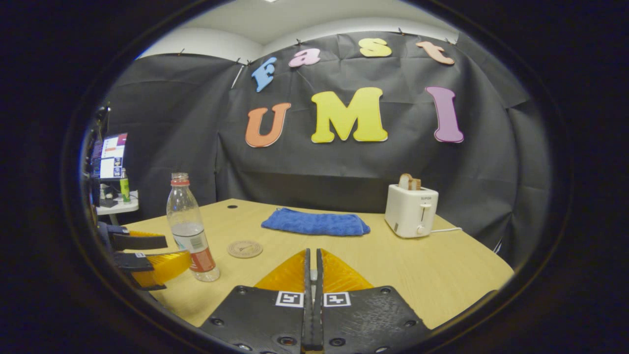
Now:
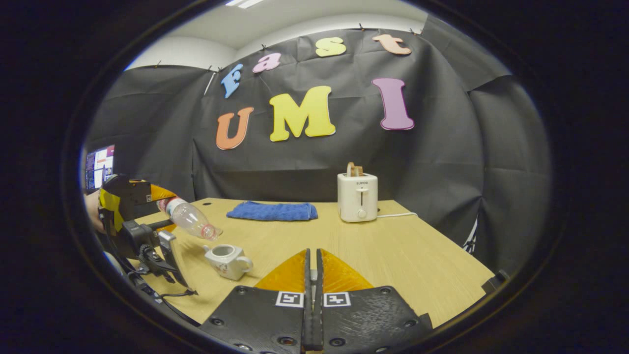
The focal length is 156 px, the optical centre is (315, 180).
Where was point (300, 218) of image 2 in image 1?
[354, 233]
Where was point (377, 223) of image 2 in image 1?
[430, 239]
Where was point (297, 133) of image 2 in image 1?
[343, 136]
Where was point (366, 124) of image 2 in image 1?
[419, 133]
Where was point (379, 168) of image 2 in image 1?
[428, 181]
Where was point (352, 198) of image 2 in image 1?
[413, 214]
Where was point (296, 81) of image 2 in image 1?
[341, 79]
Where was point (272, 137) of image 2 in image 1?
[314, 138]
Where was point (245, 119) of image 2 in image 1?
[281, 116]
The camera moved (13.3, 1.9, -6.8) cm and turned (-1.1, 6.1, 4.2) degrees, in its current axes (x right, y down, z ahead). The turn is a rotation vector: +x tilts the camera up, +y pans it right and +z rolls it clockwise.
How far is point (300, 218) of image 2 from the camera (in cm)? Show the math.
Match in image 1: (354, 233)
Lens distortion: too large to triangulate
Estimated depth: about 53.2 cm
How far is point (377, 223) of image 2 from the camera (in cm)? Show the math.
Match in image 1: (430, 239)
Lens distortion: too large to triangulate
Estimated depth: about 45.8 cm
